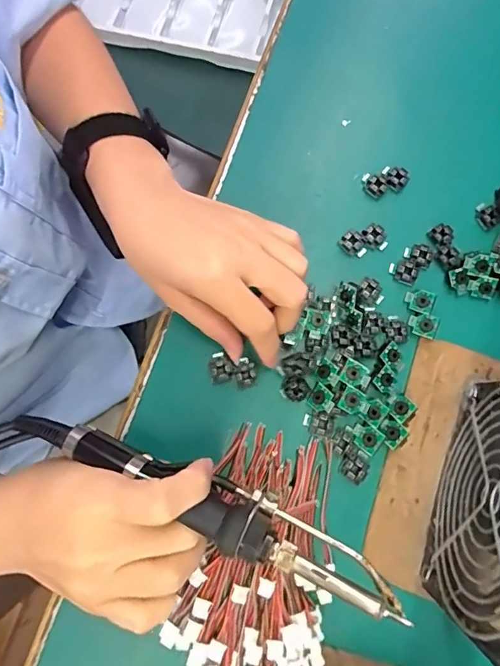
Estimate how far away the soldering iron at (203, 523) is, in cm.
23.3
